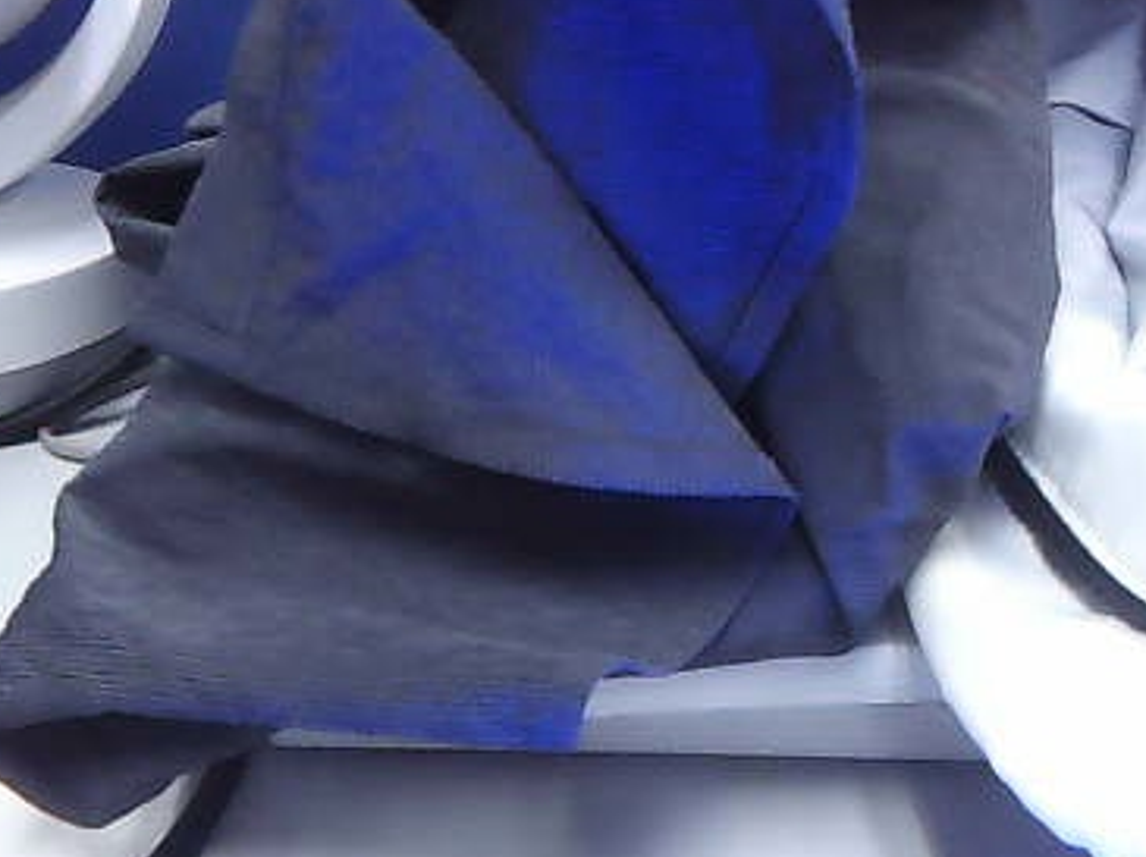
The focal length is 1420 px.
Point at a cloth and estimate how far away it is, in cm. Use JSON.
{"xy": [598, 318], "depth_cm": 27.9}
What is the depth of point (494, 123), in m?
0.273
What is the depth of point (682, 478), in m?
0.282
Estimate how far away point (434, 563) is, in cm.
29.7
